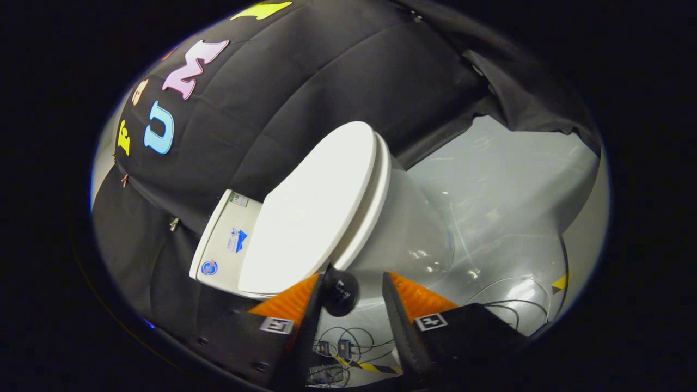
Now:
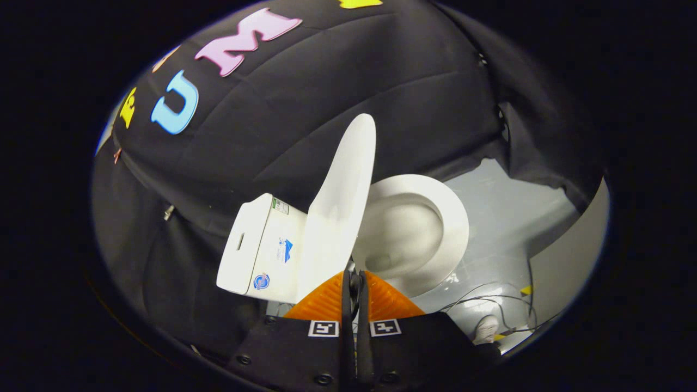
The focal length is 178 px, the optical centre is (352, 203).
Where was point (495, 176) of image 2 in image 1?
[492, 133]
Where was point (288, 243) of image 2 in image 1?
[242, 233]
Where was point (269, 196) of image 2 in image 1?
[228, 191]
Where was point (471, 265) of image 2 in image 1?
[478, 253]
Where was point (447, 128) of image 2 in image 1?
[410, 89]
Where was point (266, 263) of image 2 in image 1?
[215, 252]
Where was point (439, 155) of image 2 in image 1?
[416, 122]
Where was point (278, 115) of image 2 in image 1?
[233, 119]
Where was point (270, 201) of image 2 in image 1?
[228, 195]
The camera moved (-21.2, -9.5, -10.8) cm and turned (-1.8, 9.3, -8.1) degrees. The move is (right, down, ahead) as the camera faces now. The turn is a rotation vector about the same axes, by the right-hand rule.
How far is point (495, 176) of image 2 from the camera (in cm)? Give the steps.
In image 1: (492, 133)
Lens distortion: too large to triangulate
Depth by eye ~ 65.8 cm
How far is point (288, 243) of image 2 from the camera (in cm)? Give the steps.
In image 1: (242, 233)
Lens distortion: too large to triangulate
Depth by eye ~ 48.5 cm
